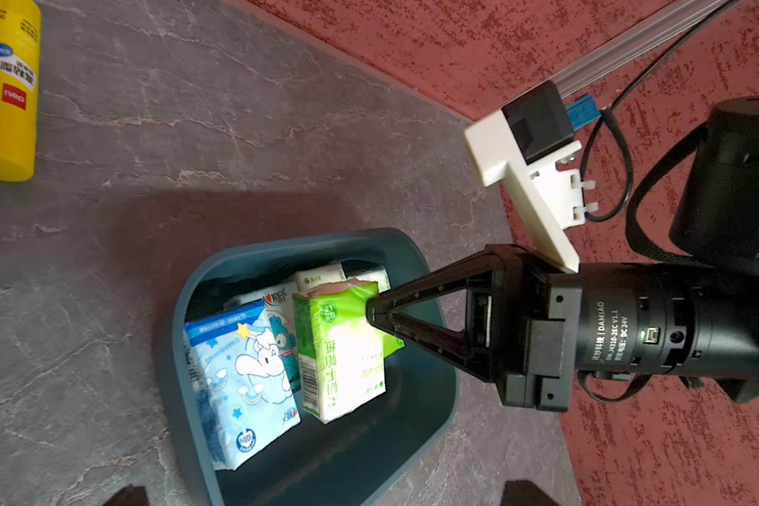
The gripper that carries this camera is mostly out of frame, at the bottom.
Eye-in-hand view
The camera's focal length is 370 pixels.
[request] Is the blue cartoon pack at (248, 412) to the gripper's left or to its right?
Options: right | left
[reply] left
